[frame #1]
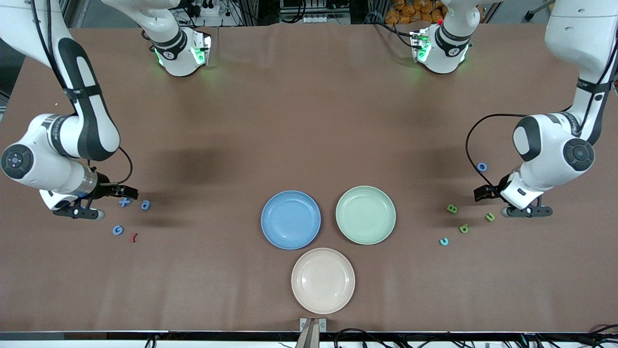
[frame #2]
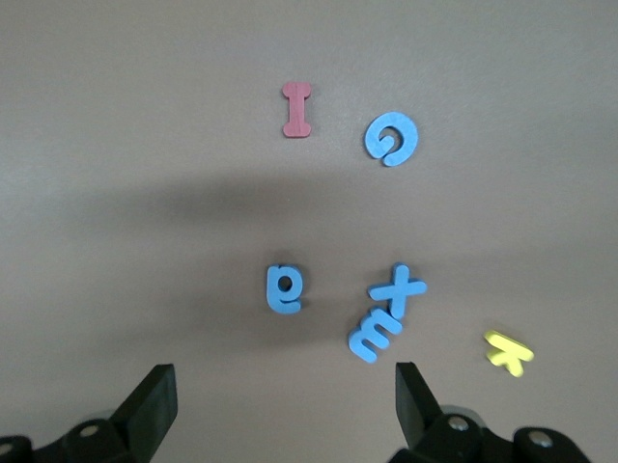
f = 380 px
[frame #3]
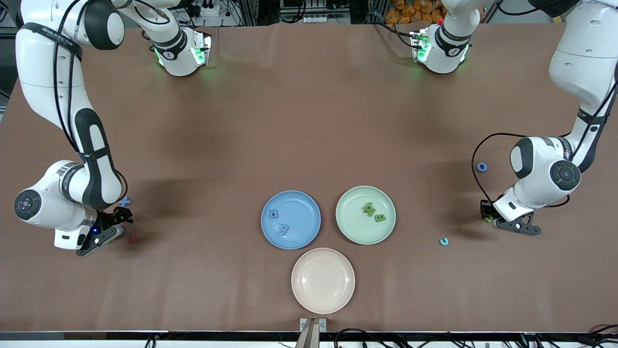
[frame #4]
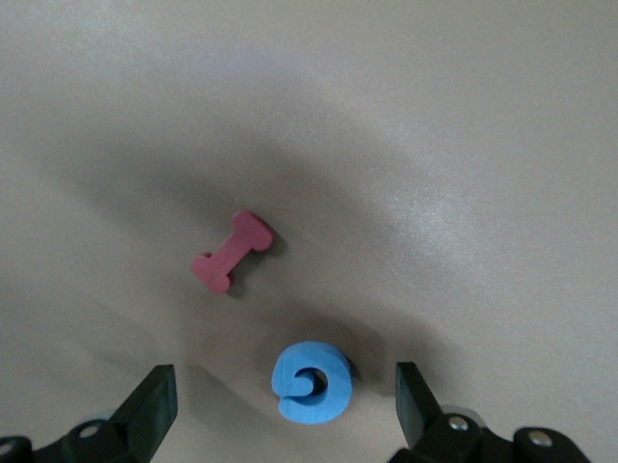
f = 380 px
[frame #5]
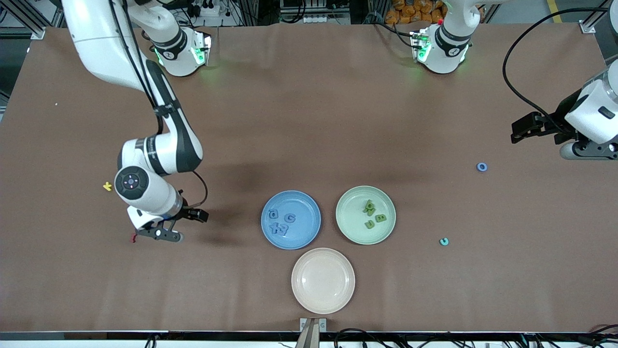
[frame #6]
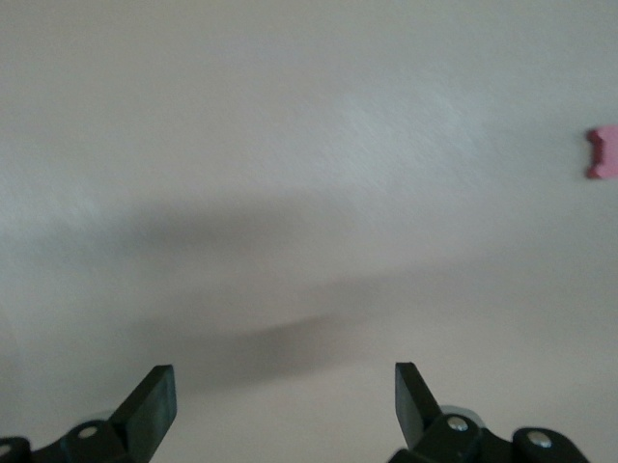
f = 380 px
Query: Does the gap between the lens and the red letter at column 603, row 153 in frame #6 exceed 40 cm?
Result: no
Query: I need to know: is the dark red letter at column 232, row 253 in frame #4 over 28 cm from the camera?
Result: no
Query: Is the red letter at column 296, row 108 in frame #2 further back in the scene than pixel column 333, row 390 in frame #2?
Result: no
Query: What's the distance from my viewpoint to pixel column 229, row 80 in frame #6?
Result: 21.9 cm
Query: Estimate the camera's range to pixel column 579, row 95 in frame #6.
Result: 23.1 cm
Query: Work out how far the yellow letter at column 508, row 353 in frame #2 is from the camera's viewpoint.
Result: 25.7 cm
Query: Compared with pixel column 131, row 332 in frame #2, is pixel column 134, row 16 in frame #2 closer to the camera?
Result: yes
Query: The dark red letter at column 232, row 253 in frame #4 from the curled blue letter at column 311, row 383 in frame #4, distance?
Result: 6.0 cm
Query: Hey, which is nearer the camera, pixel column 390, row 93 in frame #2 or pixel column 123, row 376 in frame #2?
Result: pixel column 390, row 93 in frame #2
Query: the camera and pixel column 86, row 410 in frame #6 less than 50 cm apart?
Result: yes
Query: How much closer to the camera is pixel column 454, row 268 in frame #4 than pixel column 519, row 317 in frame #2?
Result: 11.5 cm
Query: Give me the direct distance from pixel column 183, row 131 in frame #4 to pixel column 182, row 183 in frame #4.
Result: 2.0 cm
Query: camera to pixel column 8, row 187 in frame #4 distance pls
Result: 14.5 cm
